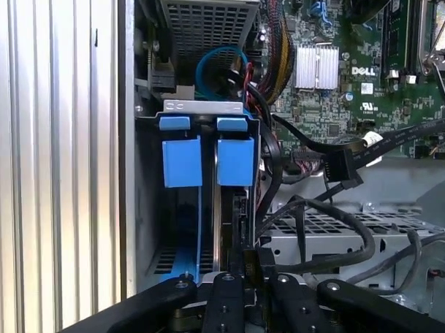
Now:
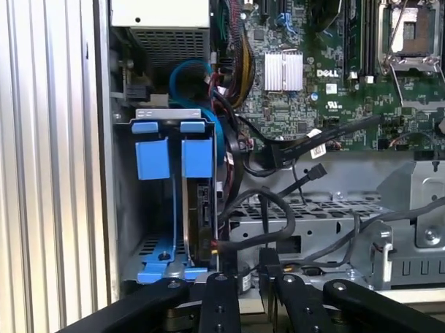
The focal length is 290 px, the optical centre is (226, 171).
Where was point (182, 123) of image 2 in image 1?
[219, 120]
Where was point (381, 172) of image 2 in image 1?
[417, 182]
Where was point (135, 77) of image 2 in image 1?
[159, 63]
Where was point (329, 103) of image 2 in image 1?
[364, 104]
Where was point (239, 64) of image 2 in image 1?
[276, 54]
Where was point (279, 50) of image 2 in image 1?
[312, 44]
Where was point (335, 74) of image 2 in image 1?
[372, 73]
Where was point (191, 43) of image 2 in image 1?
[231, 24]
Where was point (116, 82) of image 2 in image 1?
[138, 67]
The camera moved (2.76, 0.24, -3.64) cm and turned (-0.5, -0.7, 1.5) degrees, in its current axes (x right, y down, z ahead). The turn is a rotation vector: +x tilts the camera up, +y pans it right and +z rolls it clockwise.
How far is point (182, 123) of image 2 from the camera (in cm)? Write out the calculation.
Match in image 1: (219, 120)
Lens distortion: small
Corrected for the turn = (219, 120) rotated by (0.5, 0.7, -1.5) degrees = (221, 118)
Disparity in x = 221 - 182 = 39 px
Pixels from centre = 221 - 226 = -5 px
Depth = (focal length · move right - pixels from centre · move ahead) / disparity = (290 · 2.76 - (-5) · (-3.64)) / 39 = (800.4 - 18.2) / 39 = 782.2 / 39 = 20.1 cm
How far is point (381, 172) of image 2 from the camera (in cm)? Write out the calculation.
Match in image 1: (417, 182)
Lens distortion: small
Corrected for the turn = (417, 182) rotated by (0.5, 0.7, -1.5) degrees = (422, 174)
Disparity in x = 422 - 381 = 41 px
Pixels from centre = 422 - 226 = 196 px
Depth = (focal length · move right - pixels from centre · move ahead) / disparity = (290 · 2.76 - 196 · (-3.64)) / 41 = (800.4 - (-713.44)) / 41 = 1513.84 / 41 = 36.9 cm
